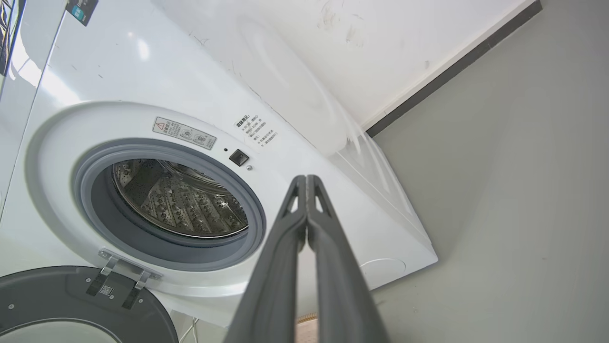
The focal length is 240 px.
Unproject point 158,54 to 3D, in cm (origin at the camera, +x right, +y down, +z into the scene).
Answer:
(-15.6, -12.3, 24.8)

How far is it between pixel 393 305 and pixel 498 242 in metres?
0.254

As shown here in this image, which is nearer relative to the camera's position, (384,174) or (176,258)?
(176,258)

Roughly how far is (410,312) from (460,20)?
0.848m

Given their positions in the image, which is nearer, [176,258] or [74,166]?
[74,166]

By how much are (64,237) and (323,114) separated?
1.879 feet

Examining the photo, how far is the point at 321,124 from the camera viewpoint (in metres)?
0.423

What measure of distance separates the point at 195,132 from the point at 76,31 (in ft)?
0.520

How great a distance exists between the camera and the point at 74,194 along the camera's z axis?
392 mm

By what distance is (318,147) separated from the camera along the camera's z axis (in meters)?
0.331

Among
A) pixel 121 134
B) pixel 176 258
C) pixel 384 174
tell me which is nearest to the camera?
pixel 121 134

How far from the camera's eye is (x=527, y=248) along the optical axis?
409 mm

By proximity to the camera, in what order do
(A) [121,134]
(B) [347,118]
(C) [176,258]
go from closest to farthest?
(A) [121,134]
(C) [176,258]
(B) [347,118]

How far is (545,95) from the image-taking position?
0.541 metres

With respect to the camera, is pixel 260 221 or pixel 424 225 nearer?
pixel 260 221

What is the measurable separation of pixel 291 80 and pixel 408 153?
20.01 inches

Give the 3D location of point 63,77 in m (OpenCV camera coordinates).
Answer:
(-0.280, -0.107, 0.261)

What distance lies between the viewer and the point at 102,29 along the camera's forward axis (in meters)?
0.234

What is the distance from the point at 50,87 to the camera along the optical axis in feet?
0.882

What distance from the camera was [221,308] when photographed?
604 mm

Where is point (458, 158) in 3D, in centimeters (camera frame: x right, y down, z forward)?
(41.5, -2.8, 62.5)

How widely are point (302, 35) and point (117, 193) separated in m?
0.678

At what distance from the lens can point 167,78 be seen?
0.862 feet
